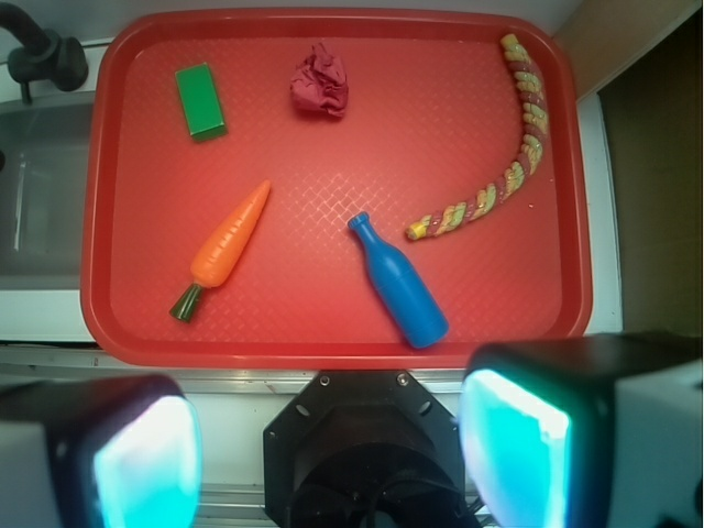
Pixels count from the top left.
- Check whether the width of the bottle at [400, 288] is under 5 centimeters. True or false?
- True.
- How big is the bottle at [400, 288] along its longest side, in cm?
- It comes to about 12.2 centimeters.
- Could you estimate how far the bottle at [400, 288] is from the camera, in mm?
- That's 287 millimeters.
